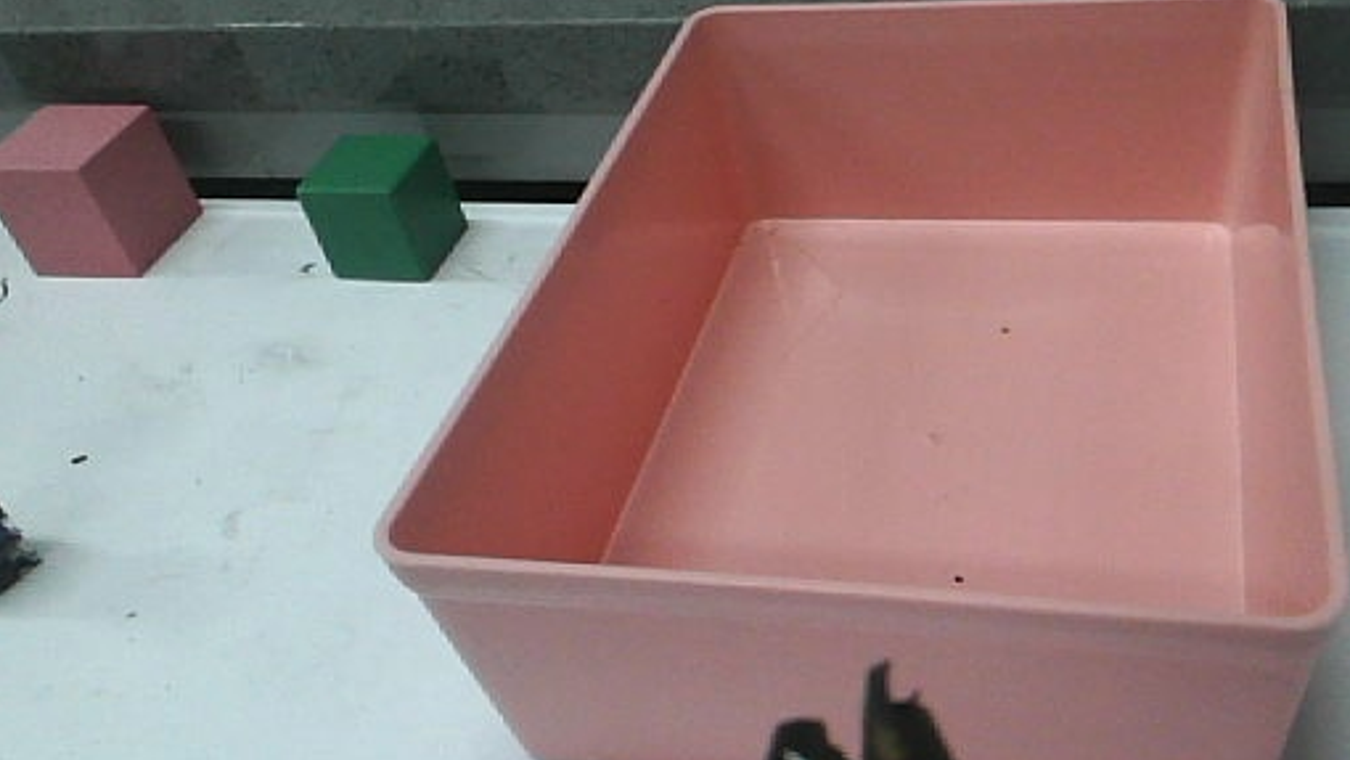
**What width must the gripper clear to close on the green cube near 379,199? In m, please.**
0.069

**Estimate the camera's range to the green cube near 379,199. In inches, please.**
22.9

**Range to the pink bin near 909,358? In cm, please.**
52.5

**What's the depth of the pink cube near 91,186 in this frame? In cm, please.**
60.9

